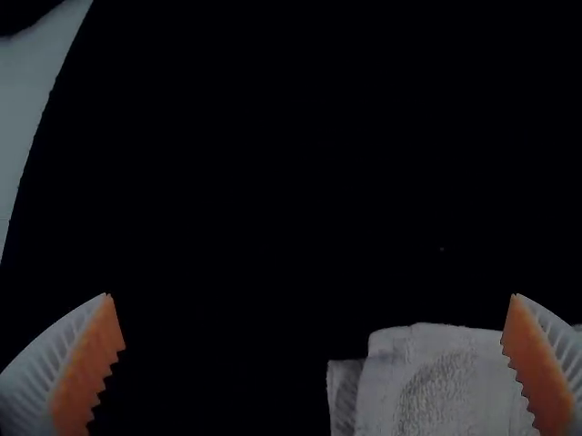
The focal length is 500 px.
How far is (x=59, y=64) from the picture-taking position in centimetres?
48.1

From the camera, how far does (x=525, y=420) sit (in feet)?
0.629

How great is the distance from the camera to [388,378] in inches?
8.06

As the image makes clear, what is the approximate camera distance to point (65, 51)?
19.51 inches

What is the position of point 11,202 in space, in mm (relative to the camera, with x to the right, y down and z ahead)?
(-281, -23, 377)

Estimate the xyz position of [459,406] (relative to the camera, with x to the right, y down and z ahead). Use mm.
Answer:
(61, 78, 196)

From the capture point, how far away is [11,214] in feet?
1.156

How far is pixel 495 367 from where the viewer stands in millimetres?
204

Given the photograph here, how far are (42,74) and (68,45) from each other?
2.01 inches

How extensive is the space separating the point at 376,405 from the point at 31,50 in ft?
1.985

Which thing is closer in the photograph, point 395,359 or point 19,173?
point 395,359

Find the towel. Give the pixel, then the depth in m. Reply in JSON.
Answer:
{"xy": [446, 386], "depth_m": 0.201}

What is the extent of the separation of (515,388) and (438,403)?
0.037 metres

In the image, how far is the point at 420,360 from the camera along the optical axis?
208 mm

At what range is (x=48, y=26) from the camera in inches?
21.60

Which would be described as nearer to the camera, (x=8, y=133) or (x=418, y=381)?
(x=418, y=381)

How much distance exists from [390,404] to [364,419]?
0.013 m
